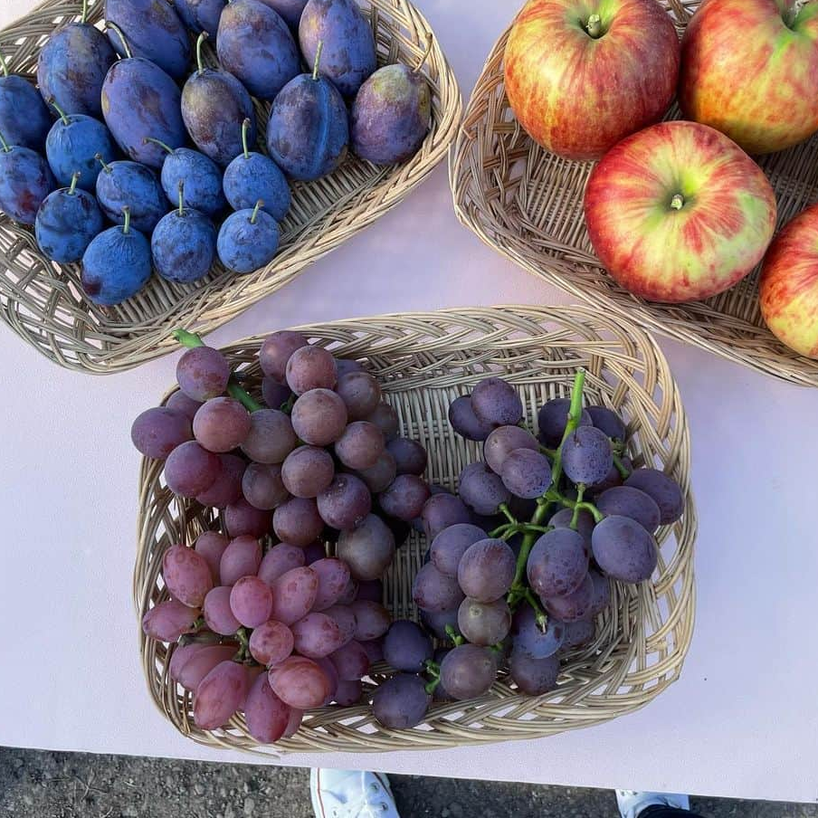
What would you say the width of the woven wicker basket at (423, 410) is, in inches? ~10.8 inches
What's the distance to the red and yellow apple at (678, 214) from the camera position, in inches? ~20.1 inches
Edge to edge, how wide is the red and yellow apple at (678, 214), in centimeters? ~8.7 centimeters
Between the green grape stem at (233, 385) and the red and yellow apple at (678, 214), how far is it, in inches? ~8.3 inches
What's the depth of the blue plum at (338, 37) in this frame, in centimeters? ~55.9 centimeters
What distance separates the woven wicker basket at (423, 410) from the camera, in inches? ~21.6 inches
